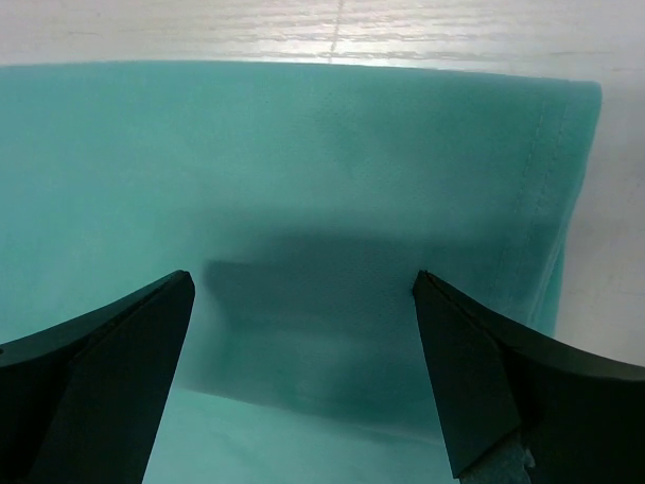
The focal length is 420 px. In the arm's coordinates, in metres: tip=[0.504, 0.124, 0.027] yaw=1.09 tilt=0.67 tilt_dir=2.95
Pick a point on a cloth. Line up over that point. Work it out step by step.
Cloth: pixel (303, 186)
Spot straight below the gripper: (309, 274)
Error right in the picture ~ -0.002 m
Error up in the picture ~ 0.034 m
Picture right, in the arm's axes = (cos(yaw), sin(yaw)) = (cos(1.09), sin(1.09)) = (0.462, 0.887)
Picture up, in the arm's axes = (-sin(yaw), cos(yaw)) = (-0.887, 0.462)
Move = error right * picture right + error up * picture up = -0.002 * (0.462, 0.887) + 0.034 * (-0.887, 0.462) = (-0.031, 0.014) m
New position = tip + move = (0.504, 0.124) + (-0.031, 0.014) = (0.473, 0.138) m
Length of the move = sqrt((-0.031)**2 + 0.014**2) = 0.034 m
Already lined up (within 0.02 m)? 0.034 >= 0.02, so no
